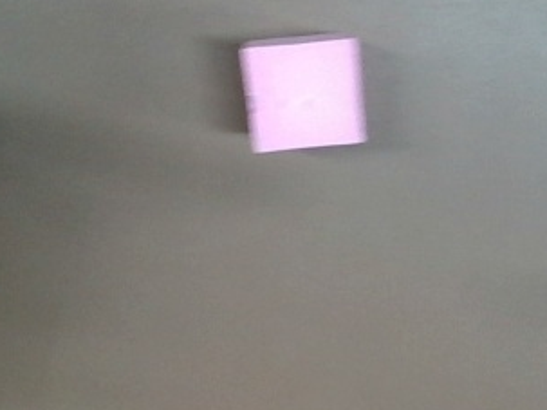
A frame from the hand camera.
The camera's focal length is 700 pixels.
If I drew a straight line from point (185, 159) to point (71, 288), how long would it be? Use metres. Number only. 0.120
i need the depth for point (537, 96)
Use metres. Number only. 0.450
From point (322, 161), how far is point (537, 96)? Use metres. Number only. 0.150
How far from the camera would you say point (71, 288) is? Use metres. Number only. 0.491
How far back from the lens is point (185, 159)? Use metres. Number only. 0.464
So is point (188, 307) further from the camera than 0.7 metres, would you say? nope
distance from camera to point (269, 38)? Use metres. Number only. 0.439
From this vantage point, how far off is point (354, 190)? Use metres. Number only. 0.470
